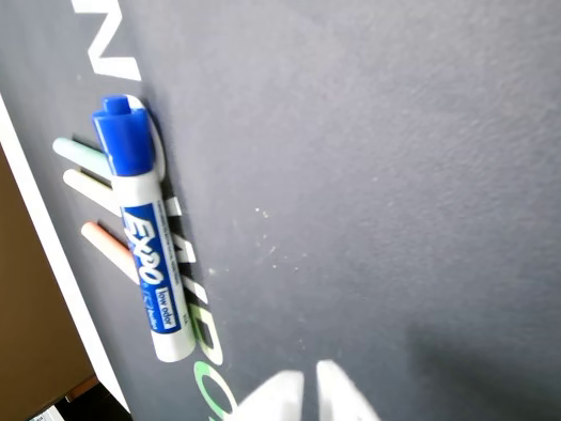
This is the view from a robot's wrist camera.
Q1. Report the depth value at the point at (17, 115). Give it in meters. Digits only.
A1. 0.268

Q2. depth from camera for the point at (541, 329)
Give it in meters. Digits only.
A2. 0.069

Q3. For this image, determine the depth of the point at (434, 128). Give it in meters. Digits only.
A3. 0.069

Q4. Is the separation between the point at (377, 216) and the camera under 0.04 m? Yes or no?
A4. No.

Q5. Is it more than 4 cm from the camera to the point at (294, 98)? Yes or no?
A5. Yes.

